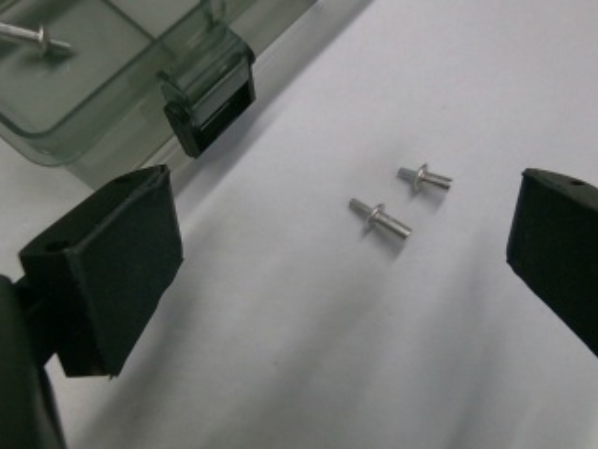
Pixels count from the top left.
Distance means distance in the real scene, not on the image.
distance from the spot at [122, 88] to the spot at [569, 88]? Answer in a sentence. It comes to 15.5 centimetres.
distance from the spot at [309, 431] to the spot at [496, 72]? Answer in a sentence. It comes to 13.7 centimetres.
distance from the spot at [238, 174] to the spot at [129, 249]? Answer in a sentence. It comes to 5.4 centimetres.
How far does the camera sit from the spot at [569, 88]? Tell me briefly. Approximately 14.8 centimetres.
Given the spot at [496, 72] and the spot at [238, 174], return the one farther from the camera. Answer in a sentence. The more distant is the spot at [496, 72].
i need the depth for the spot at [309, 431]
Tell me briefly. Roughly 10.9 centimetres.
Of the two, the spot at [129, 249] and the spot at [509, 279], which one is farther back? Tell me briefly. the spot at [509, 279]
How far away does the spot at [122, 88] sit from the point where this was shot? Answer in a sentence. It's 8.4 centimetres away.
